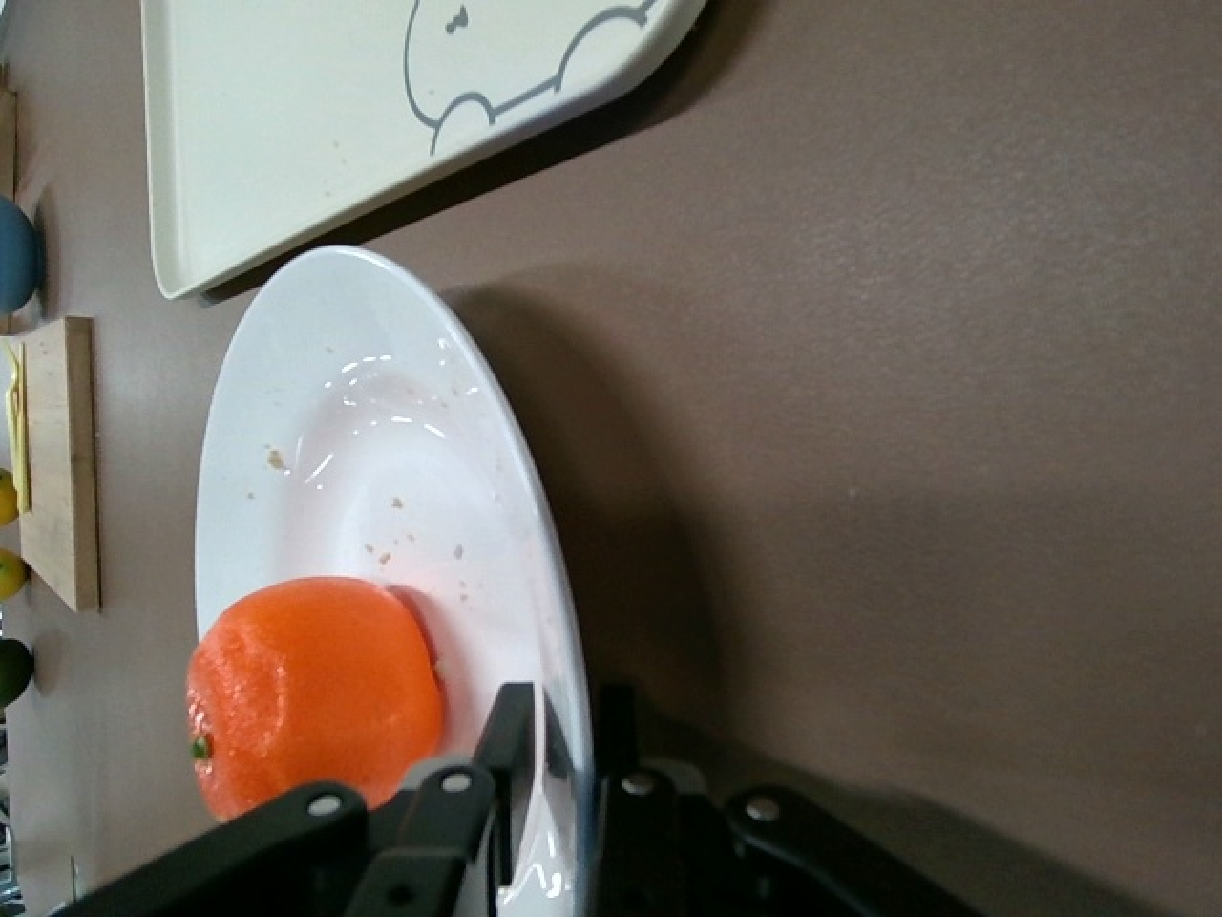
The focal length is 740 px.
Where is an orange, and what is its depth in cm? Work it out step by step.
Position in the image: (312, 686)
Edge pixels: (187, 704), (436, 684)
Size in the image = sqrt((436 - 187)**2 + (704 - 684)**2) = 250 px
Actual size ~ 6.4 cm
Distance = focal length * actual size / size in the image = 740 * 6.4 / 250 = 18.9 cm
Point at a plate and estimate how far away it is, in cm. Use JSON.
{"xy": [367, 453], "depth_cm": 23.4}
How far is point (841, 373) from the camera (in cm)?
12.9
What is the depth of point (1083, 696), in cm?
10.4
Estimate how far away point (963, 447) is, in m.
0.115
